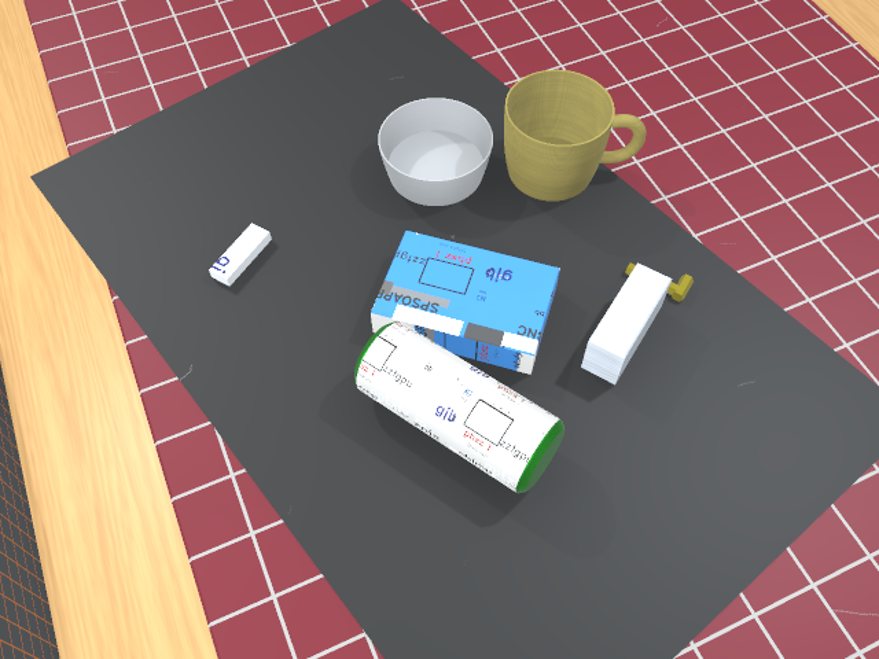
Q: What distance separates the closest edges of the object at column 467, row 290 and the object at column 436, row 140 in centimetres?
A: 4.3
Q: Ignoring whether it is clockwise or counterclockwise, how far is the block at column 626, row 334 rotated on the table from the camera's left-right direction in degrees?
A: 58
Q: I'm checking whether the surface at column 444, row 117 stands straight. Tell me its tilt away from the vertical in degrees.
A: 11
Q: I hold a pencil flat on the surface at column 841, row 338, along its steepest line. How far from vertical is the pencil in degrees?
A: 90
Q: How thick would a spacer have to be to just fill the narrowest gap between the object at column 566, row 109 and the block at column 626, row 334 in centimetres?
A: 9.2
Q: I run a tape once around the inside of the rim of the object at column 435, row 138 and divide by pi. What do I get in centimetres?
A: 8.8
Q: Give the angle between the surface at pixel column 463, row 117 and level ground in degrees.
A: 81
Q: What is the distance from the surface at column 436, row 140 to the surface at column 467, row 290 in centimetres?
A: 16.8
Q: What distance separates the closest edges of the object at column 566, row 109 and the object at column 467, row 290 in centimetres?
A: 7.6
